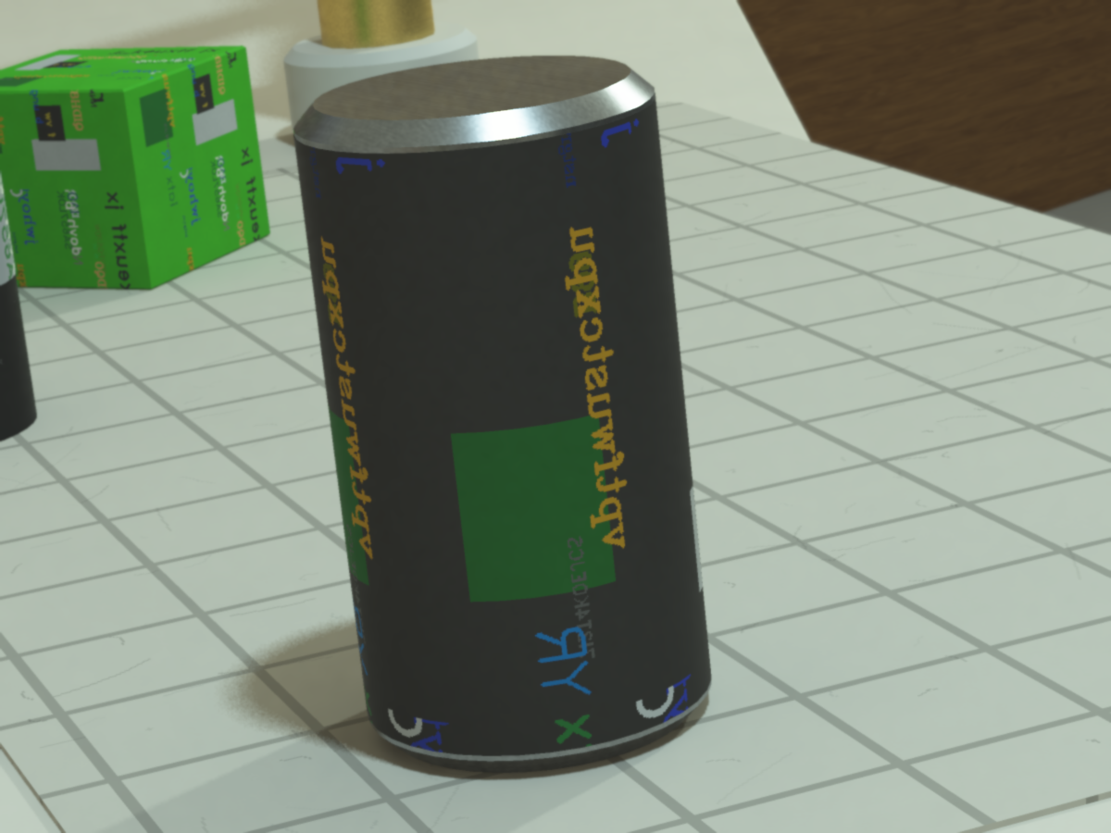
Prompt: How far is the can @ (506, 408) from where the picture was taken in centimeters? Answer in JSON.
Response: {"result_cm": 57.1}

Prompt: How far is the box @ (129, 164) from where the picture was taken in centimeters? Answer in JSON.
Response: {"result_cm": 99.6}

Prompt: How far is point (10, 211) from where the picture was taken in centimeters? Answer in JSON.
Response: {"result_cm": 102.2}

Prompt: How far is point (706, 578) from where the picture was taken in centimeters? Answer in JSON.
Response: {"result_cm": 68.8}

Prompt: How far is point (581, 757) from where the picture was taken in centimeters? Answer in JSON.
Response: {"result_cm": 59.2}

